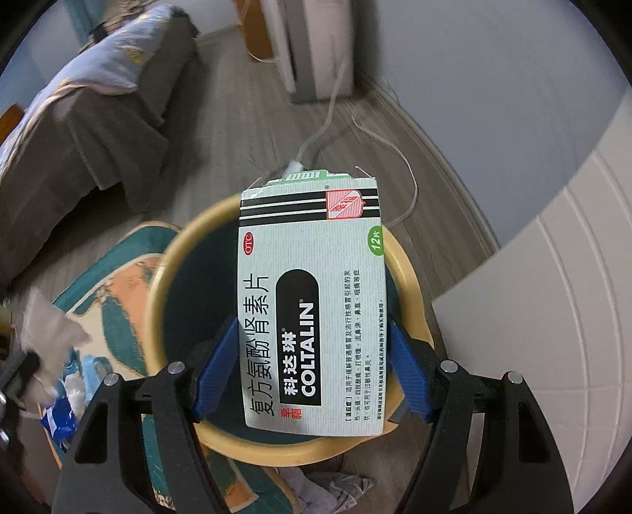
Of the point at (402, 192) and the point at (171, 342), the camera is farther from the point at (402, 192).
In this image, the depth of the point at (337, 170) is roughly 0.59 m.
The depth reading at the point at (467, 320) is 0.30 m.
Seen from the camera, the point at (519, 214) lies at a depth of 0.31 m.
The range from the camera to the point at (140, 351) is 0.21 m.
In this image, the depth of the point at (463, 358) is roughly 0.33 m.
